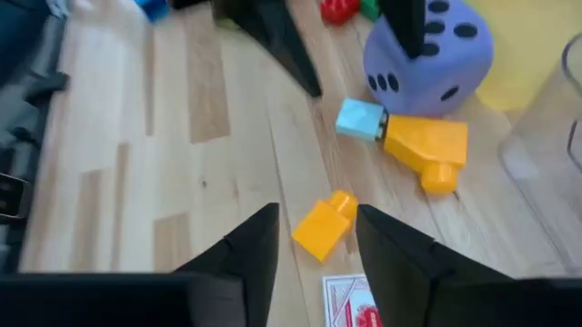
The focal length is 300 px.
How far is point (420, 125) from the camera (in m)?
0.250
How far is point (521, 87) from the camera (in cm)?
28.4
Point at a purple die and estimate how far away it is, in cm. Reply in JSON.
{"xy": [421, 86], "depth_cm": 22.8}
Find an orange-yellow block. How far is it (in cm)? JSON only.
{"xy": [322, 230], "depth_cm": 22.9}
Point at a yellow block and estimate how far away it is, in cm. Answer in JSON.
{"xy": [534, 25], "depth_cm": 31.0}
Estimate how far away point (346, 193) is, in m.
0.243
